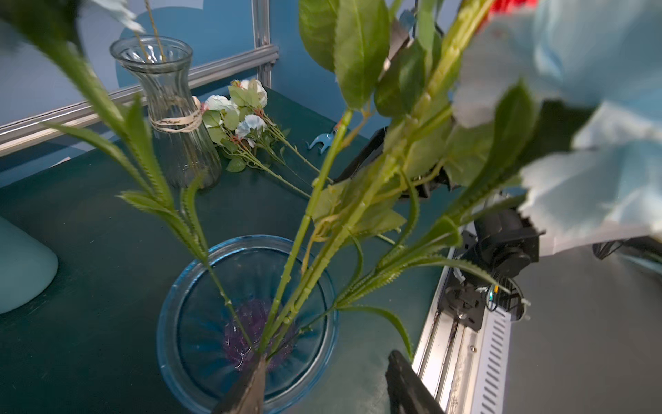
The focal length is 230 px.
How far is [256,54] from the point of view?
639mm

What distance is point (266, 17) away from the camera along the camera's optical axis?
0.621 metres

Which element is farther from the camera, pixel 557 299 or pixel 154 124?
pixel 557 299

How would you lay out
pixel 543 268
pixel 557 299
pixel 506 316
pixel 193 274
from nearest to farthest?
pixel 193 274 → pixel 506 316 → pixel 557 299 → pixel 543 268

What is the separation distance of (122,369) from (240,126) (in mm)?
433

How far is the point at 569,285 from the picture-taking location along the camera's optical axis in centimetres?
44.6

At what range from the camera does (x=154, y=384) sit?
0.896ft

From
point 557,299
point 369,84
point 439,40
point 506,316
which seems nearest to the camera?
point 439,40

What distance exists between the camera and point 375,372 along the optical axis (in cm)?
31.7

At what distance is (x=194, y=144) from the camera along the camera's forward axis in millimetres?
388

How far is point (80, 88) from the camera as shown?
3.62 inches

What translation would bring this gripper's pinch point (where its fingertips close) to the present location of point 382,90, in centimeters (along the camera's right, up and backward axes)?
(3.0, 11.6, -2.9)

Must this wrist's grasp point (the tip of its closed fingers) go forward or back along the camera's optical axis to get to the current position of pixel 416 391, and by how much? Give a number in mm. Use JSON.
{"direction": "back", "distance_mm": 26}

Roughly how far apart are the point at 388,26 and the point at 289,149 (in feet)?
1.529

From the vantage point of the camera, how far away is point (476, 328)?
14.17 inches

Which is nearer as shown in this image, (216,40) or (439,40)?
(439,40)

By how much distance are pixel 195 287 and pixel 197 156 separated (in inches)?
13.05

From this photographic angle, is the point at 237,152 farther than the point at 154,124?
Yes

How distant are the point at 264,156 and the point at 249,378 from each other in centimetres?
50.7

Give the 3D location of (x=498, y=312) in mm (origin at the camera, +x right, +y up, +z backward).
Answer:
(288, -144, -389)

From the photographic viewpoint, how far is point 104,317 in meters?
0.304

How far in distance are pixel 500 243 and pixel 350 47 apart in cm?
34.8

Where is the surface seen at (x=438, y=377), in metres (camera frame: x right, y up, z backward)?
(0.155, -0.203, -0.320)

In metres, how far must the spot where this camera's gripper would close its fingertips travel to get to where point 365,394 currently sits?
0.265

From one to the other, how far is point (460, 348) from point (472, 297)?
82mm

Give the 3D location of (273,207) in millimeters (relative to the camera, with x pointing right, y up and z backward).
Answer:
(-105, 24, -451)

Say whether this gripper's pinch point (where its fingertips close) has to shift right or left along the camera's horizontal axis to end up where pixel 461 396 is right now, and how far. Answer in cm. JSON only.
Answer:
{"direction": "right", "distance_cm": 18.2}
